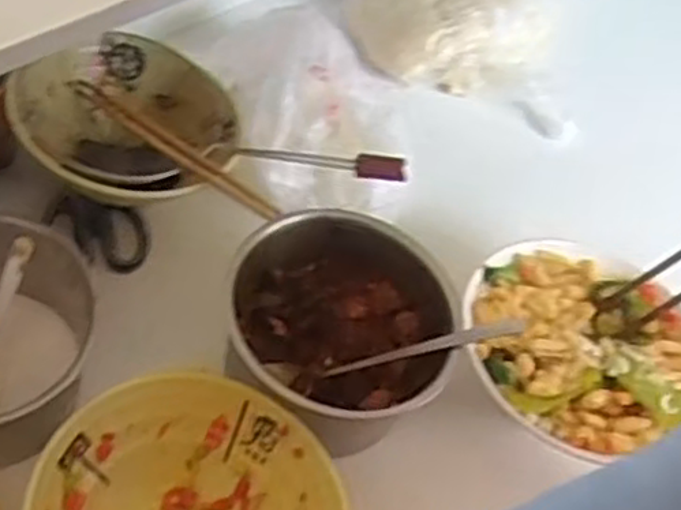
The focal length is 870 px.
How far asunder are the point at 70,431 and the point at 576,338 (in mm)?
348

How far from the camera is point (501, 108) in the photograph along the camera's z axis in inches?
33.28

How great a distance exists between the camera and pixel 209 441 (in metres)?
0.585

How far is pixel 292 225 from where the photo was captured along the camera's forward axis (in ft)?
2.040

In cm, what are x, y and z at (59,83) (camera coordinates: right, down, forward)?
(-23.4, -14.4, 69.4)

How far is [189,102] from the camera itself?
731mm

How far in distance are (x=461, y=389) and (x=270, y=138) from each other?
9.55 inches

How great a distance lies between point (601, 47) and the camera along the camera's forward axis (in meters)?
0.966

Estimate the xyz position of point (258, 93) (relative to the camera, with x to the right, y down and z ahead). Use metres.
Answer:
(-0.067, -0.132, 0.704)

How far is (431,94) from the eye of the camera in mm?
851

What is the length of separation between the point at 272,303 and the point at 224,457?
0.386ft

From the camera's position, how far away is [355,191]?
72.7 cm

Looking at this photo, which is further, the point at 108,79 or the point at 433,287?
the point at 108,79

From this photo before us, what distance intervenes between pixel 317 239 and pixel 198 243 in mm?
111

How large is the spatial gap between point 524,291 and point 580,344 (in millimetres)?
52

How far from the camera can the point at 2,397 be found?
58.1cm

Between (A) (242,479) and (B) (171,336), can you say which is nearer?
(A) (242,479)

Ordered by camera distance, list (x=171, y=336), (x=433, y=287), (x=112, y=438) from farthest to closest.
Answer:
(x=171, y=336)
(x=433, y=287)
(x=112, y=438)

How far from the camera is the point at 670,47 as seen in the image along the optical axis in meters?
0.998

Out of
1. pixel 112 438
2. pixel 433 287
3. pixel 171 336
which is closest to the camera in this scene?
pixel 112 438

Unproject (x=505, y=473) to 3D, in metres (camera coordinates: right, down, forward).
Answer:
(0.119, 0.165, 0.709)

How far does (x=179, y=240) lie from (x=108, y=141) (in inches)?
4.66

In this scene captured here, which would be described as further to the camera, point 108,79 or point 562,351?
point 108,79
